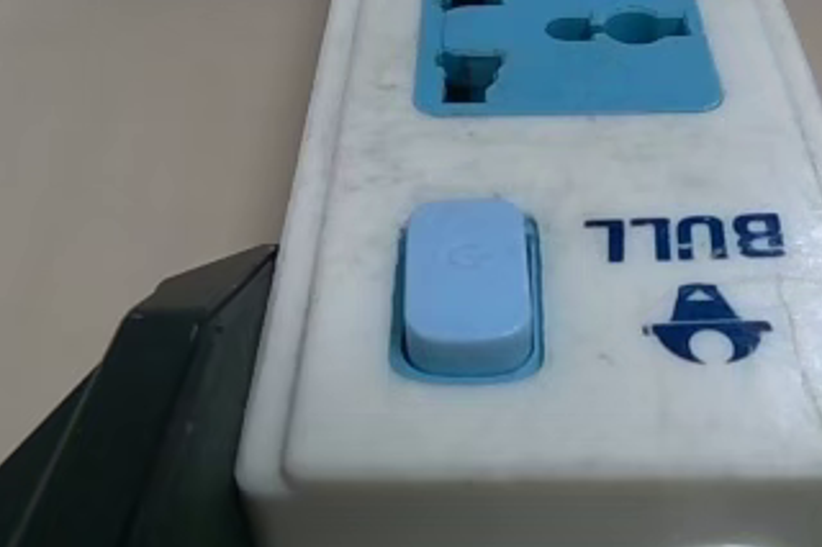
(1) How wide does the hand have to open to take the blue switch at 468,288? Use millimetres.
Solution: 12 mm
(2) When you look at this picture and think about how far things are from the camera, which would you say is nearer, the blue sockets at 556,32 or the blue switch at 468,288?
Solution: The blue switch
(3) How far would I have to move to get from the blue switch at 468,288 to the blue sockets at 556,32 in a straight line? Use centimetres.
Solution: 4.6 cm
